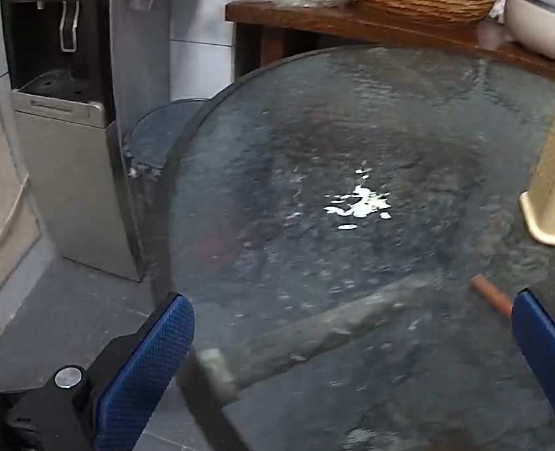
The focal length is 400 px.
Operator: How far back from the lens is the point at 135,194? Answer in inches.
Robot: 34.0
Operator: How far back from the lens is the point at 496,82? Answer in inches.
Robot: 20.2
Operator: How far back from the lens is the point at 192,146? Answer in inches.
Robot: 13.1
